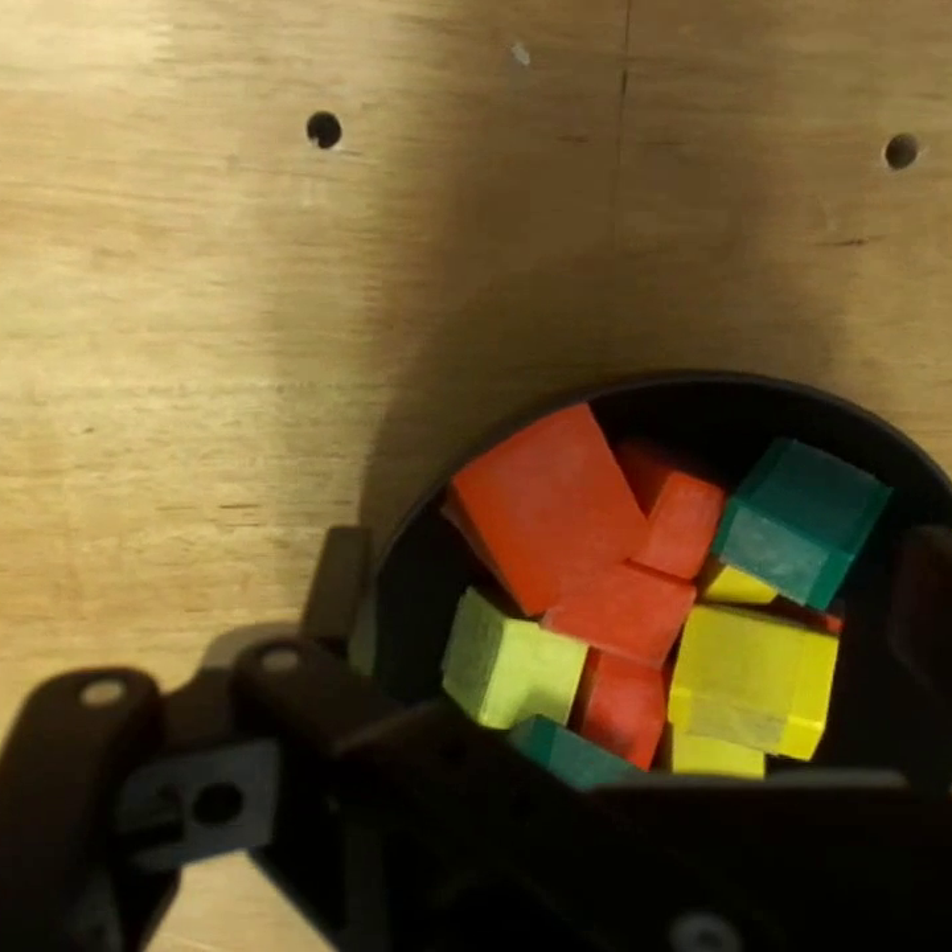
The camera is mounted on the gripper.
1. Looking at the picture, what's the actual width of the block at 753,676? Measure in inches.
Looks like 1.6 in.
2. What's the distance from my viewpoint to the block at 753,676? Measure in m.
It's roughly 0.266 m from the lens.
